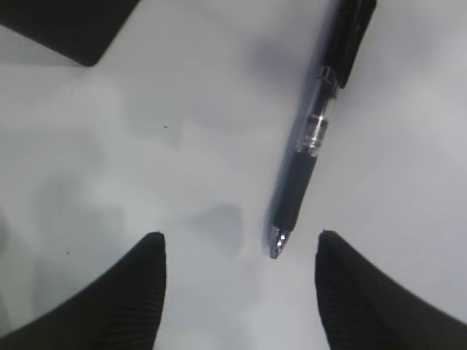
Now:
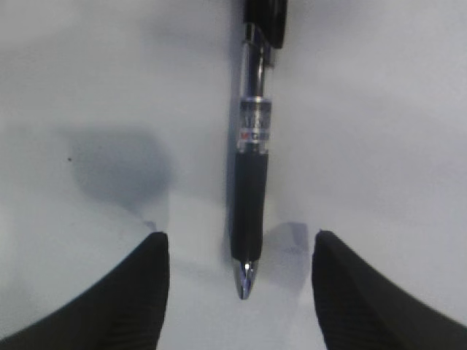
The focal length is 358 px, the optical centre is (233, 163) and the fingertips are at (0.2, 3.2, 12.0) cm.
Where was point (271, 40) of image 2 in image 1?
[339, 80]
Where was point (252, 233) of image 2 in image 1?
[293, 209]
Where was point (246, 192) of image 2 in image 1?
[295, 180]
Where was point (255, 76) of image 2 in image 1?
[322, 101]
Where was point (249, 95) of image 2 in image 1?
[315, 114]
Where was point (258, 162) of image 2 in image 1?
[309, 161]
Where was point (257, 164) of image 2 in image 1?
[308, 162]
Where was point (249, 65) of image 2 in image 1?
[319, 93]
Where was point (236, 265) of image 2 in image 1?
[274, 230]
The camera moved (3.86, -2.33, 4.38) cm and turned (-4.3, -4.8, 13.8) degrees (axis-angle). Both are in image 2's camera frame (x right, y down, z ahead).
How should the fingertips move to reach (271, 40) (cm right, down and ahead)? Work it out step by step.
Same point in image 1: (339, 80)
Lens distortion: small
Corrected for the turn = (339, 80) rotated by (4.3, 4.8, -13.8) degrees = (348, 21)
Shift in x = 348 - 271 = 77 px
Pixels from centre = 348 - 233 = 115 px
Depth = (focal length * move right - pixels from centre * move ahead) / shift = (358 * 3.86 - 115 * 4.38) / 77 = (1381.88 - 503.7) / 77 = 878.18 / 77 = 11.4 cm
Right of the camera = (x - centre x) * depth / focal length = (271 - 233) * 11.4 / 358 = 1.2 cm
Down from the camera = (y - centre y) * depth / focal length = (40 - 163) * 11.4 / 358 = -3.9 cm
Offset = (right, down, depth) - fingertips = (1.2, -3.9, 11.4) - (0.2, 3.2, 12.0) = (1.0, -7.1, -0.6) cm
Between the fingers? no
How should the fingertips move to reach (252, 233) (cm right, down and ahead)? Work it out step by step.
Same point in image 1: (293, 209)
Lens distortion: small
Corrected for the turn = (293, 209) rotated by (4.3, 4.8, -13.8) degrees = (330, 163)
Shift in x = 330 - 252 = 78 px
Pixels from centre = 330 - 233 = 97 px
Depth = (focal length * move right - pixels from centre * move ahead) / shift = (358 * 3.86 - 97 * 4.38) / 78 = (1381.88 - 424.86) / 78 = 957.02 / 78 = 12.3 cm
Right of the camera = (x - centre x) * depth / focal length = (252 - 233) * 12.3 / 358 = 0.7 cm
Down from the camera = (y - centre y) * depth / focal length = (233 - 163) * 12.3 / 358 = 2.4 cm
Offset = (right, down, depth) - fingertips = (0.7, 2.4, 12.3) - (0.2, 3.2, 12.0) = (0.5, -0.8, 0.3) cm
Between the fingers? yes
